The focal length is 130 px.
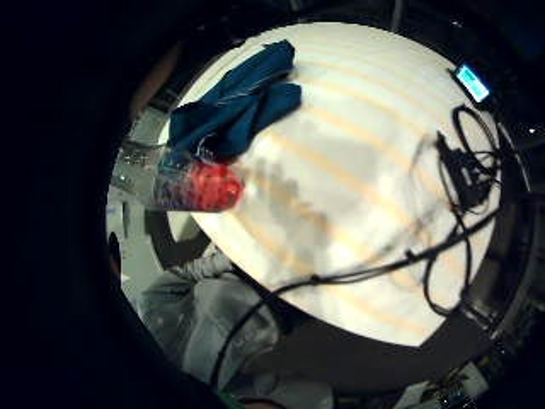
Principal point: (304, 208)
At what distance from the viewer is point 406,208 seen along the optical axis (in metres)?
0.132

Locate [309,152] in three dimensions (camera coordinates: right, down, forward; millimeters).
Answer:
(6, -75, 163)

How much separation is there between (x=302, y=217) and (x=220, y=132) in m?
0.210

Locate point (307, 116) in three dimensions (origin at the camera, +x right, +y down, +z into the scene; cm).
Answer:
(0.4, -13.7, 16.5)

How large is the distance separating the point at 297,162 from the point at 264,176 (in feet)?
0.169

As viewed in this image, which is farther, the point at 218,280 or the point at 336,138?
the point at 218,280

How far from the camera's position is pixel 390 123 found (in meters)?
0.134

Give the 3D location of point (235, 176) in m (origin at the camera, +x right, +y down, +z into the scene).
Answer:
(-0.105, -0.050, 0.179)

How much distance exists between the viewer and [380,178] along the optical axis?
14.0 cm

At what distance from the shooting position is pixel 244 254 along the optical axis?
0.636ft

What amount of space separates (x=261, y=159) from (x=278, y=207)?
79 millimetres

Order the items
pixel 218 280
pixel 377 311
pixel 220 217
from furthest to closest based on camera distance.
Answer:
pixel 218 280 > pixel 220 217 > pixel 377 311

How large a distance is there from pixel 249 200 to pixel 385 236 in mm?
194

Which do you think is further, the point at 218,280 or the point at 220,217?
the point at 218,280

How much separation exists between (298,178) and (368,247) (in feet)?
0.410

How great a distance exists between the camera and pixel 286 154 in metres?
0.171

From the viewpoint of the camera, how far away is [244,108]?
0.165 m

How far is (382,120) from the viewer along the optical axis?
0.137 metres

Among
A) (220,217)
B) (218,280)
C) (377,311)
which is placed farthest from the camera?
(218,280)

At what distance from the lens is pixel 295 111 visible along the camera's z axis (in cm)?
17.0

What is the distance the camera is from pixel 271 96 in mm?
159

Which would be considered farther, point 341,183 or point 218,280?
point 218,280

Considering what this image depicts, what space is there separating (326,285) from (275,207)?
0.427 ft
